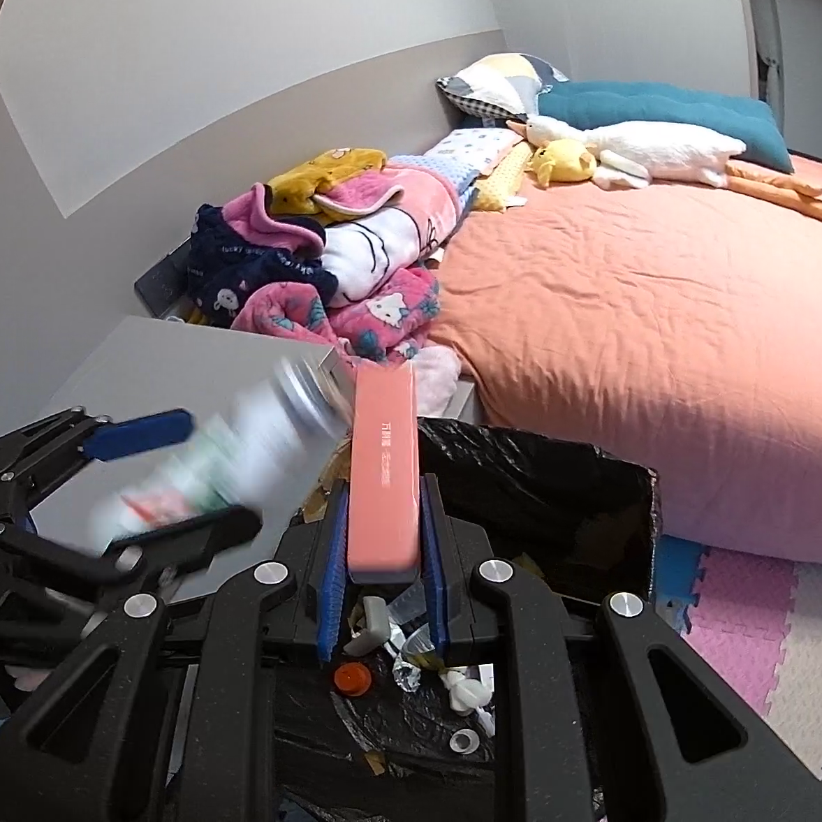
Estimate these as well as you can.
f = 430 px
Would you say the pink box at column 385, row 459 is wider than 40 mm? no
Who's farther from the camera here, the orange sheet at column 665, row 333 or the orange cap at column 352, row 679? the orange sheet
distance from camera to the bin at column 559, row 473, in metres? 0.368 m
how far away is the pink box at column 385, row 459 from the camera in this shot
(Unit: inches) 4.6 in
